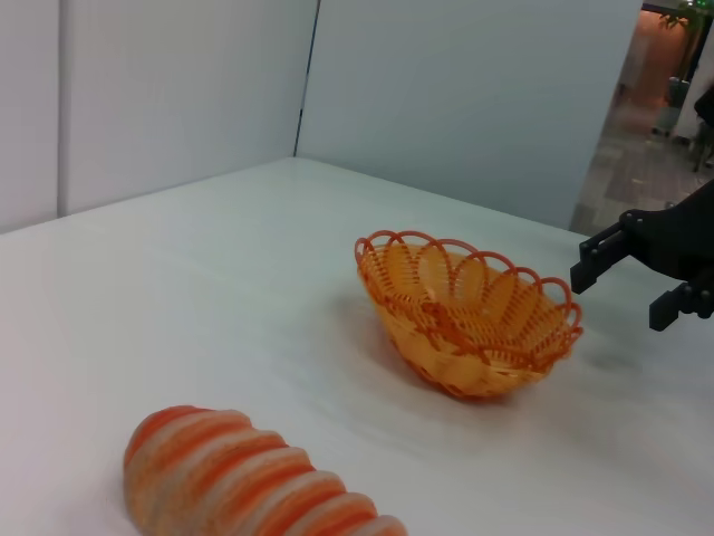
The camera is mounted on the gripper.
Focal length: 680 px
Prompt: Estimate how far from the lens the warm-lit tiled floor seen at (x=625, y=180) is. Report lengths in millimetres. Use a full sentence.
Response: The camera sees the warm-lit tiled floor seen at (x=625, y=180) at a depth of 2630 millimetres.

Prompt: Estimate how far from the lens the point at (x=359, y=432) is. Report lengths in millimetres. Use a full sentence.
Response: The camera sees the point at (x=359, y=432) at a depth of 359 millimetres.

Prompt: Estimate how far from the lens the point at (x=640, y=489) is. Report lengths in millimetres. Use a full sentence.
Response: The camera sees the point at (x=640, y=489) at a depth of 359 millimetres.

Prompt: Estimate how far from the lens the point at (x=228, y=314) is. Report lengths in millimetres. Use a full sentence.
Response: The camera sees the point at (x=228, y=314) at a depth of 456 millimetres.

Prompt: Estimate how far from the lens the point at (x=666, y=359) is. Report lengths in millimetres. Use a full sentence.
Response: The camera sees the point at (x=666, y=359) at a depth of 521 millimetres.

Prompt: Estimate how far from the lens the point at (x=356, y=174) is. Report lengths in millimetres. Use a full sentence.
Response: The camera sees the point at (x=356, y=174) at a depth of 890 millimetres.

